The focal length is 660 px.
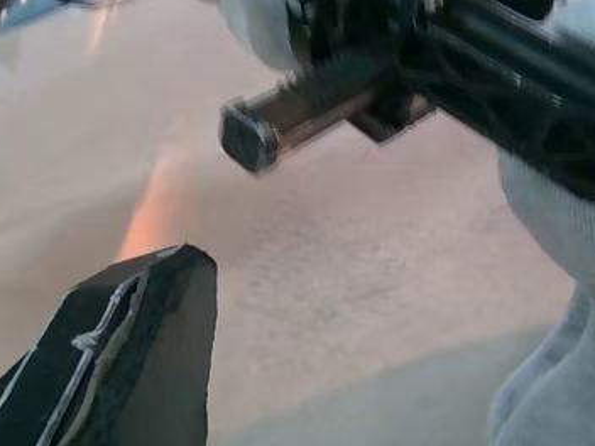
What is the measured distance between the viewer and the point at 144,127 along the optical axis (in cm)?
35.7

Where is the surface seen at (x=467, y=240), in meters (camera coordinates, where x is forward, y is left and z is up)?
(0.218, -0.057, -0.006)

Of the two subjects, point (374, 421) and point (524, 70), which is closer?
point (524, 70)

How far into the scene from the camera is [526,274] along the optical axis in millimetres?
199

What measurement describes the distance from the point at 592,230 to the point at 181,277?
8.8 cm

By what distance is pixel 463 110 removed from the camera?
13.8cm

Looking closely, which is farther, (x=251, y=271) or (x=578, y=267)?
(x=251, y=271)

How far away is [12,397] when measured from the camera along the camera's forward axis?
6.6cm

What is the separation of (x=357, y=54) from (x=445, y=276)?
92 mm

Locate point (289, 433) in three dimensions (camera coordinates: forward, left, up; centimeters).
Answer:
(19.6, 0.2, -6.1)

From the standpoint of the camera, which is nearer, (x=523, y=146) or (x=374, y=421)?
(x=523, y=146)

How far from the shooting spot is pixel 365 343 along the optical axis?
0.678ft

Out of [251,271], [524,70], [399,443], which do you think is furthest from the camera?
[251,271]

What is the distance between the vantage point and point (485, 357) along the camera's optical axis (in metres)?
0.185

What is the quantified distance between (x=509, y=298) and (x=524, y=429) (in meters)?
0.044

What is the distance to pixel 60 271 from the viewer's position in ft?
0.979

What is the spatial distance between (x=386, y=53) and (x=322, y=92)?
0.018 metres

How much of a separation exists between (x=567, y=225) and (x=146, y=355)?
0.323ft

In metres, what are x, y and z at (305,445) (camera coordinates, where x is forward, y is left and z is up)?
(0.192, -0.002, -0.063)

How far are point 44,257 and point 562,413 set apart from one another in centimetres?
23.5

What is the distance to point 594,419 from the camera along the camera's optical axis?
0.518ft

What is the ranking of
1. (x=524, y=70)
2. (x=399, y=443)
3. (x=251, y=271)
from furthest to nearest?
(x=251, y=271), (x=399, y=443), (x=524, y=70)

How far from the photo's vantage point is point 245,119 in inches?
5.21
